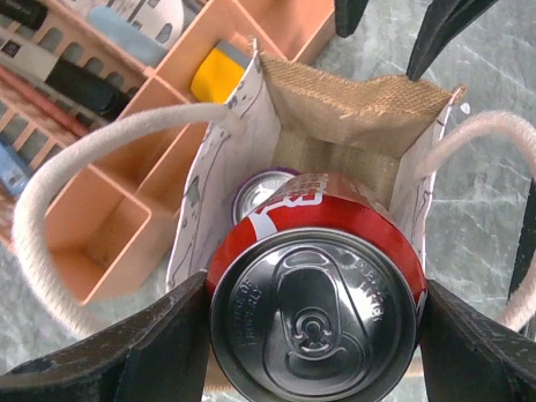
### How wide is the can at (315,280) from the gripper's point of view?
2.4 inches.

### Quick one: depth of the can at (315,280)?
4.5 inches.

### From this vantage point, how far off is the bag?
13.2 inches.

